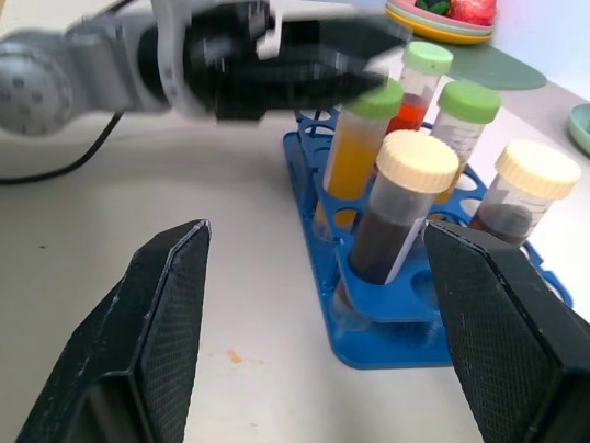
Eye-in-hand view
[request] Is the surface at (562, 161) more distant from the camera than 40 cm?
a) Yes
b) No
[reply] b
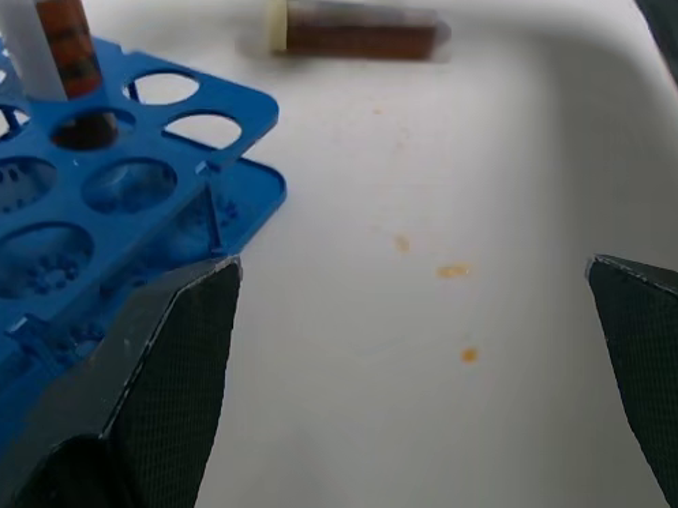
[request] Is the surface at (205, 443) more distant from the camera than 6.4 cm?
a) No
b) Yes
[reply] b
